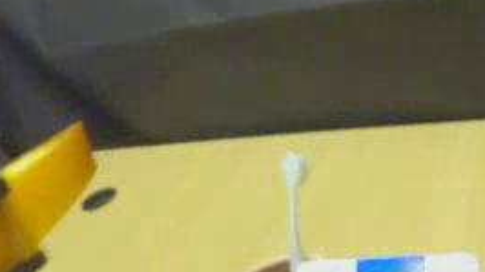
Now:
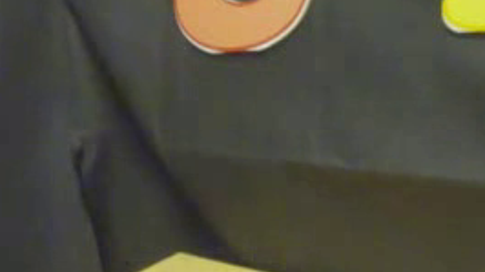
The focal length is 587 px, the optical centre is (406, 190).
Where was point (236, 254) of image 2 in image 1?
[144, 136]
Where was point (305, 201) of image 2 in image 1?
[194, 67]
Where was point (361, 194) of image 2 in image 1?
[243, 46]
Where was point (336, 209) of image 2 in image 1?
[224, 66]
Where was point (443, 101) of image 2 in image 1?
out of view
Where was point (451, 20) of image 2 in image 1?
out of view
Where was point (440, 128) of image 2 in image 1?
out of view
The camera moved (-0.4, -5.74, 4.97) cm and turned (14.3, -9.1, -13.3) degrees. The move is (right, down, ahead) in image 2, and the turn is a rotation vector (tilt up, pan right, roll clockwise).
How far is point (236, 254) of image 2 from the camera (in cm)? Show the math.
Match in image 1: (144, 136)
Lens distortion: too large to triangulate
Depth ≈ 82.7 cm
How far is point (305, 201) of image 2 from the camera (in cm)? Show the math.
Match in image 1: (194, 67)
Lens distortion: too large to triangulate
Depth ≈ 73.3 cm
